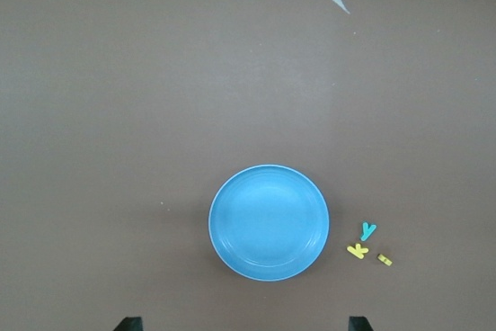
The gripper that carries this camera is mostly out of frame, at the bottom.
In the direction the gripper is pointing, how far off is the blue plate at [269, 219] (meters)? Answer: 0.427
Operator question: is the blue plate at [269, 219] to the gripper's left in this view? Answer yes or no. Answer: no
